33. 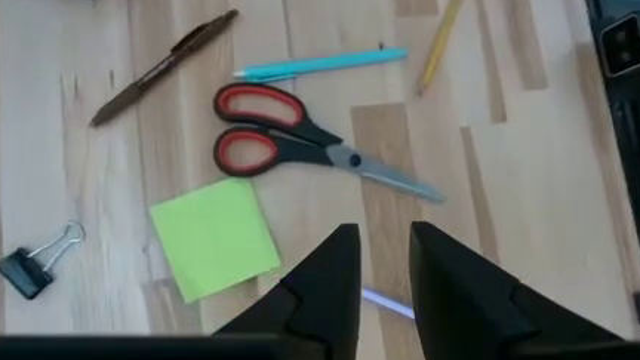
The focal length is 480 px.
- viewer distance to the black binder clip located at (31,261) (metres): 0.350
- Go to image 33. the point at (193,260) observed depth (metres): 0.362
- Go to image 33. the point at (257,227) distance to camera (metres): 0.368
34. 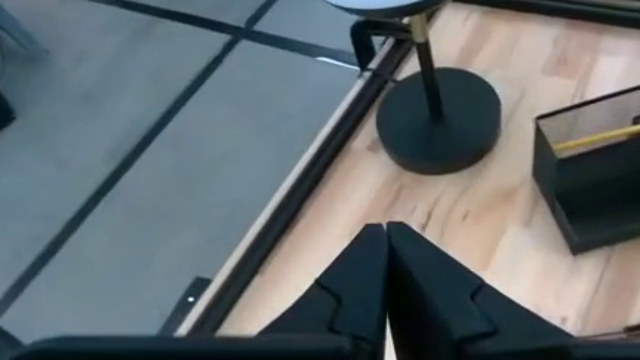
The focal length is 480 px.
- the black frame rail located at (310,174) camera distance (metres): 0.608
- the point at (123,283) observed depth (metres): 1.741
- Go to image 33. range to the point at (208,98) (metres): 0.381
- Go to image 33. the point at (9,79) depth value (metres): 0.369
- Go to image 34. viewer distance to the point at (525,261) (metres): 0.477
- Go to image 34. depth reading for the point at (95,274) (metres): 1.803
